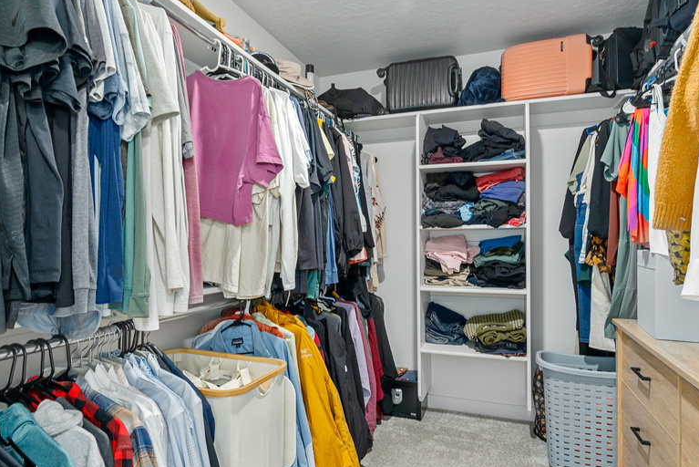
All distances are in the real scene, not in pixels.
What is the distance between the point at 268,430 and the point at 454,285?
69.3 inches

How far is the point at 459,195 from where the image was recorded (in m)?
2.85

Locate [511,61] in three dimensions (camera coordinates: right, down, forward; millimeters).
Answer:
(999, -1054, 2674)

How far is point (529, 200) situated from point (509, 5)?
109 centimetres

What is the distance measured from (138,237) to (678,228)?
4.24 ft

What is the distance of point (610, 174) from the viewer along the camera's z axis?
215cm

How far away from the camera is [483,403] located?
2.98 metres

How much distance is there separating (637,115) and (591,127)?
0.67 meters

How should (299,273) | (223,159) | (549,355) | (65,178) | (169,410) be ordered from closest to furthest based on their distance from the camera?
(65,178)
(169,410)
(223,159)
(299,273)
(549,355)

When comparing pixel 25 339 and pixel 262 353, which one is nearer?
pixel 25 339

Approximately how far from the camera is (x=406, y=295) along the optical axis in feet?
10.5

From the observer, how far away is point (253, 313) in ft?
6.41

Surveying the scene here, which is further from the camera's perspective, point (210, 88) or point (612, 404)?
point (612, 404)

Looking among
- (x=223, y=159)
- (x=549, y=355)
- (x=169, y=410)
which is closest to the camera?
(x=169, y=410)

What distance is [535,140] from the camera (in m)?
2.94

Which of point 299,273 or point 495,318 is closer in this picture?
point 299,273

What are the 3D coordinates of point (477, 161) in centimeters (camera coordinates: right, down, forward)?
(81, -45, 275)

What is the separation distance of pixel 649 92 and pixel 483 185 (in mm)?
1115

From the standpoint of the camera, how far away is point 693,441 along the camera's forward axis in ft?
4.15

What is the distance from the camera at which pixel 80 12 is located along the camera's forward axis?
918 millimetres

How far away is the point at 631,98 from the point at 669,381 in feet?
4.92

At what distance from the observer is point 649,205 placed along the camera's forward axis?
1.62 meters

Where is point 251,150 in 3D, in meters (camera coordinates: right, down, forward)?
(-0.34, -0.29, 1.53)
